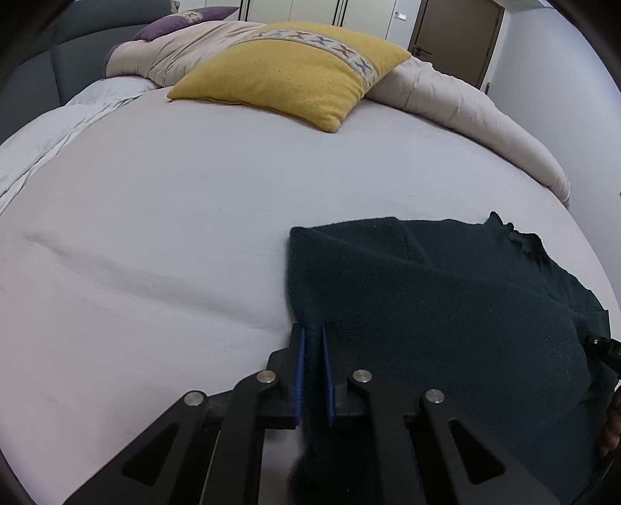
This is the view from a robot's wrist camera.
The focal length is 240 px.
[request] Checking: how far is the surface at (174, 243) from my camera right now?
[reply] 13.7 centimetres.
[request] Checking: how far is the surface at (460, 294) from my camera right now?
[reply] 12.8 centimetres.
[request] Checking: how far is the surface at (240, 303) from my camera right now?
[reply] 11.9 centimetres.
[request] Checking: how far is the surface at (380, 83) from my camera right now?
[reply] 43.7 centimetres.
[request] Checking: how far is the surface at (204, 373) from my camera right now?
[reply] 9.4 centimetres.
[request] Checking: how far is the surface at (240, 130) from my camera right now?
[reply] 25.6 centimetres.
